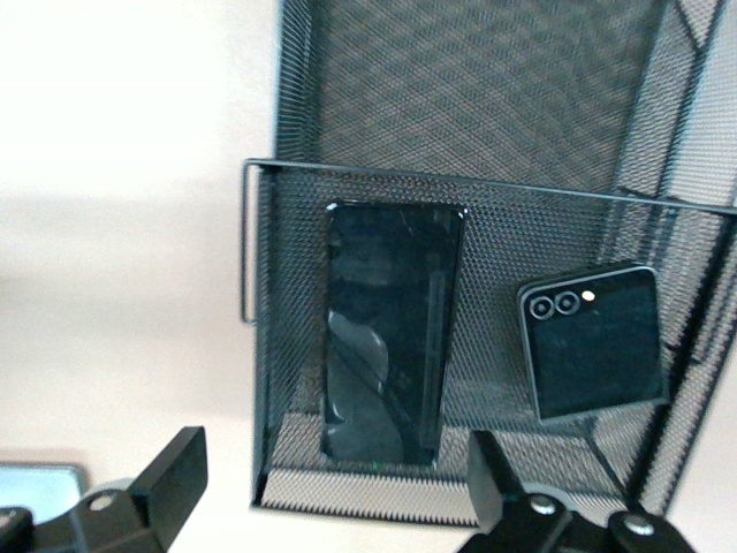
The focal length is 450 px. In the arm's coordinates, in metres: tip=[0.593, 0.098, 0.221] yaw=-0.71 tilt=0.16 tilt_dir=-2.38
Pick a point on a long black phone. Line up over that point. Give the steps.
Long black phone: pixel (390, 334)
Going straight down, the gripper lands at: (352, 339)
Gap right in the image ≈ 0.021 m
Gap up in the image ≈ 0.003 m
Image right, in the arm's axes = (cos(yaw), sin(yaw)) = (cos(-0.71), sin(-0.71)) = (0.758, -0.652)
Image up, in the arm's axes = (-sin(yaw), cos(yaw)) = (0.652, 0.758)
Move = gap right · image right + gap up · image up = 0.021 · (0.758, -0.652) + 0.003 · (0.652, 0.758) = (0.018, -0.011) m
Target = tip + move = (0.593, 0.098) + (0.018, -0.011) = (0.611, 0.087) m
Distance to move = √(0.018² + (-0.011)²) = 0.021 m
Lined up before the move (within 0.02 m)? 0.021 ≥ 0.02, so no
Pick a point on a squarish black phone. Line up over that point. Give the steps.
Squarish black phone: pixel (598, 341)
Going straight down, the gripper lands at: (352, 339)
Gap right in the image ≈ 0.133 m
Gap up in the image ≈ 0.002 m
Image right, in the arm's axes = (cos(yaw), sin(yaw)) = (cos(-0.71), sin(-0.71)) = (0.758, -0.652)
Image up, in the arm's axes = (-sin(yaw), cos(yaw)) = (0.652, 0.758)
Move = gap right · image right + gap up · image up = 0.133 · (0.758, -0.652) + 0.002 · (0.652, 0.758) = (0.102, -0.085) m
Target = tip + move = (0.593, 0.098) + (0.102, -0.085) = (0.695, 0.013) m
Distance to move = √(0.102² + (-0.085)²) = 0.133 m
Lined up before the move (within 0.02 m)? 0.133 ≥ 0.02, so no
